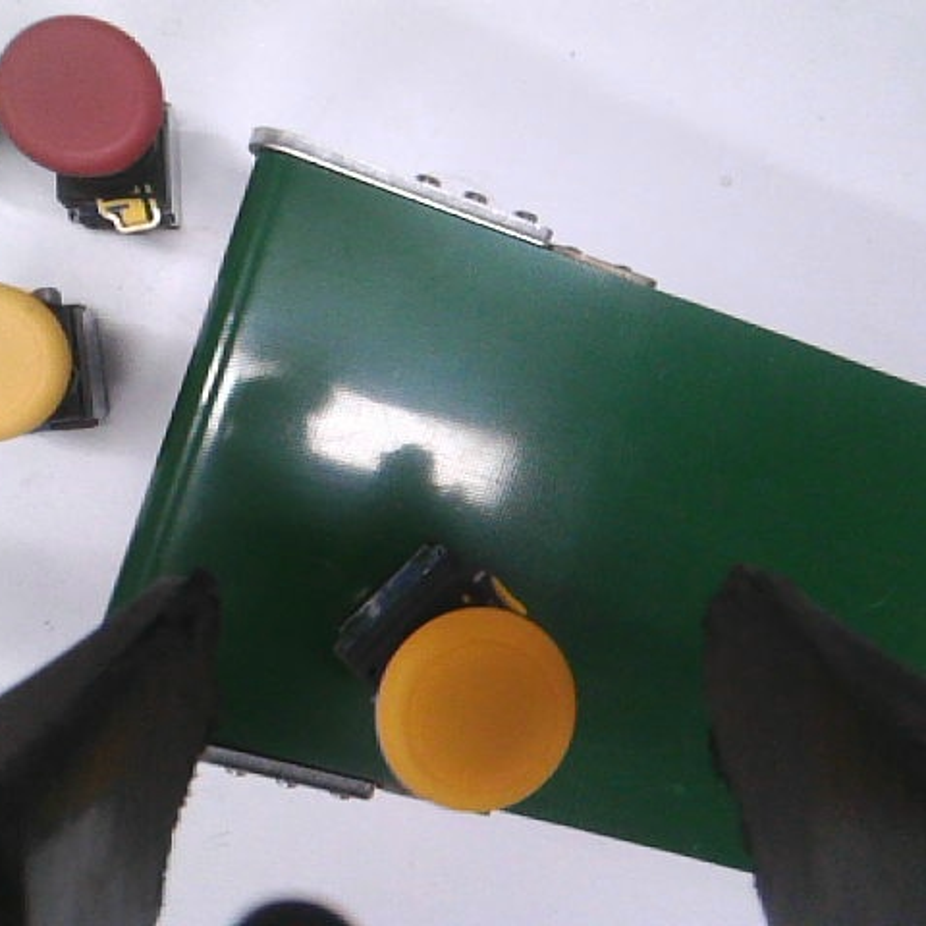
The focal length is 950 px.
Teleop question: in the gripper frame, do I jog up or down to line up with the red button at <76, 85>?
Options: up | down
up
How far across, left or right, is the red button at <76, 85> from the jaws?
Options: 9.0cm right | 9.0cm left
9.0cm left
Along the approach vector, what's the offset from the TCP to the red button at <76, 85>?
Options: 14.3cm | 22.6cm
14.3cm
